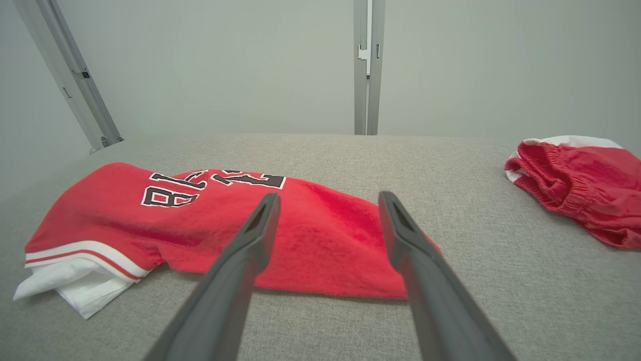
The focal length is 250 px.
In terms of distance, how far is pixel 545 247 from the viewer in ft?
0.745

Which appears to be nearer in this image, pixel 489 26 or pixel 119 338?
pixel 119 338

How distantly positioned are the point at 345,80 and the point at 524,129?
549 millimetres

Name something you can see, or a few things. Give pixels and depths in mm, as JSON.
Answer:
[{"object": "garment", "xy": [320, 236], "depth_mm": 213}]

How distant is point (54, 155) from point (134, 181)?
32.59 inches

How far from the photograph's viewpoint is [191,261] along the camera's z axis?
226 mm

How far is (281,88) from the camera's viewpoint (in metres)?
0.789

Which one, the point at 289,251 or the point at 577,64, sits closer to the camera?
the point at 289,251

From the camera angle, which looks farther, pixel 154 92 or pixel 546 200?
pixel 154 92

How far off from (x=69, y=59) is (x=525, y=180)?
1.311 metres

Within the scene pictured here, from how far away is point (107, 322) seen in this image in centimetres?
20.8

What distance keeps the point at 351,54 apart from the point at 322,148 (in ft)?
1.349

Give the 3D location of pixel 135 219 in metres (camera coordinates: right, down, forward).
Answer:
(-0.179, 0.039, 0.236)

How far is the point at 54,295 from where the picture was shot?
233 mm

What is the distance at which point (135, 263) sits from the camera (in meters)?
0.224

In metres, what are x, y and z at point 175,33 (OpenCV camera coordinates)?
(-0.454, -0.458, 0.756)

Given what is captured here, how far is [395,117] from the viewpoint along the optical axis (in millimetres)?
774

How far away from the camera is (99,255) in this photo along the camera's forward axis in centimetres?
22.4
